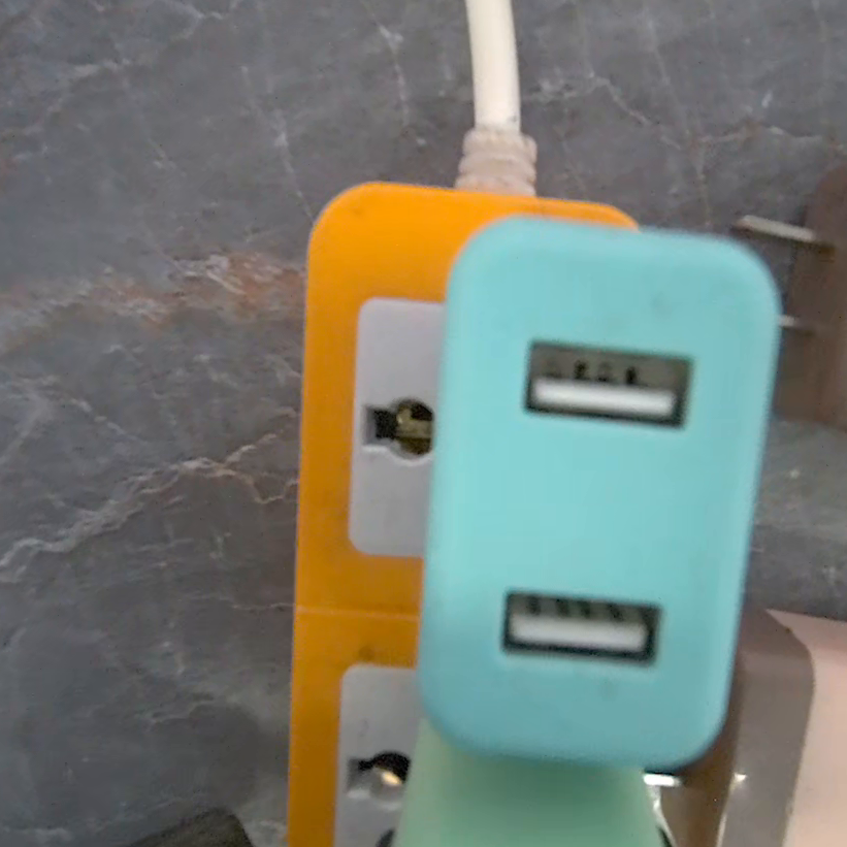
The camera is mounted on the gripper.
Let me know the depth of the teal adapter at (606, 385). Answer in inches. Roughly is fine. 2 inches
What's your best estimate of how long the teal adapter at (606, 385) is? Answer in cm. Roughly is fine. 4 centimeters
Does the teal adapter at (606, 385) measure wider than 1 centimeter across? yep
